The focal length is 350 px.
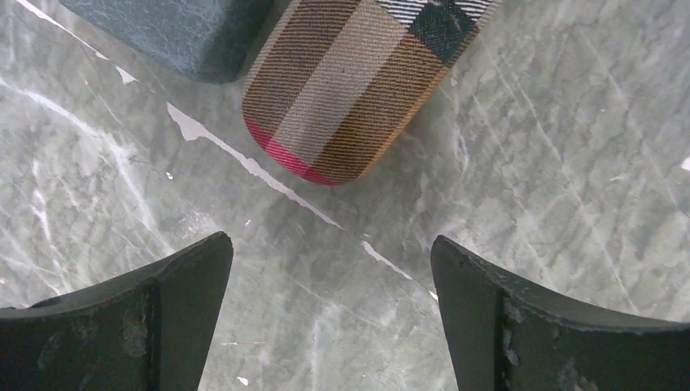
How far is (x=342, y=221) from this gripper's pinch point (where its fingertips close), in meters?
0.022

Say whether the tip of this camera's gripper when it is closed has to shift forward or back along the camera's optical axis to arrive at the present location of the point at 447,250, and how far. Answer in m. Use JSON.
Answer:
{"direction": "back", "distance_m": 0.023}

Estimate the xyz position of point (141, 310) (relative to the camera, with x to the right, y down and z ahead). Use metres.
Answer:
(-0.048, 0.027, 0.083)

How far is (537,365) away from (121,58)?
0.649ft

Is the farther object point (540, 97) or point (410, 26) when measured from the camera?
point (540, 97)

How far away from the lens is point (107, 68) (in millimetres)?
165

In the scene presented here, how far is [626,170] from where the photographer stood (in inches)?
6.15

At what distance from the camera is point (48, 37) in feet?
0.539

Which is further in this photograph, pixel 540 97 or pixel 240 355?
pixel 240 355

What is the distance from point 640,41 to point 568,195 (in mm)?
70

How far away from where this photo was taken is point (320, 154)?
135 millimetres

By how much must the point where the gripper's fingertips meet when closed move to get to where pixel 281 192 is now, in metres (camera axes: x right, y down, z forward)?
(-0.024, -0.020, 0.020)

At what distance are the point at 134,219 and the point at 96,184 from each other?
2.6cm

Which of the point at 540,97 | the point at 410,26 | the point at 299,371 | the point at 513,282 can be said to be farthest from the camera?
the point at 299,371

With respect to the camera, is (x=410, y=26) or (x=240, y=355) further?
(x=240, y=355)

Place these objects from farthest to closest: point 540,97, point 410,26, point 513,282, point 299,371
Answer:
point 299,371 → point 540,97 → point 410,26 → point 513,282

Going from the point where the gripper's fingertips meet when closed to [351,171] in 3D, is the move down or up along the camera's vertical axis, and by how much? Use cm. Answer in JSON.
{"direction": "up", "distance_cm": 2.8}

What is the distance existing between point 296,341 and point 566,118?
0.550 ft

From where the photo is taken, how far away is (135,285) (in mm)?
87

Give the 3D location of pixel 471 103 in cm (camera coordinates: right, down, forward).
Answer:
(5.7, -4.2, 15.6)

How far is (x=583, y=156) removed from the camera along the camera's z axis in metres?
0.156

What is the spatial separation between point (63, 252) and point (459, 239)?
204 millimetres

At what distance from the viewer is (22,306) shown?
0.626ft

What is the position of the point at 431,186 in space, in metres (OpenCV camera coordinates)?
(0.041, -0.005, 0.164)

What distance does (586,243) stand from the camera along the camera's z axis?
163 millimetres

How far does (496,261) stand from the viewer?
168 millimetres

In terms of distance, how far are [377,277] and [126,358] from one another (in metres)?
0.116
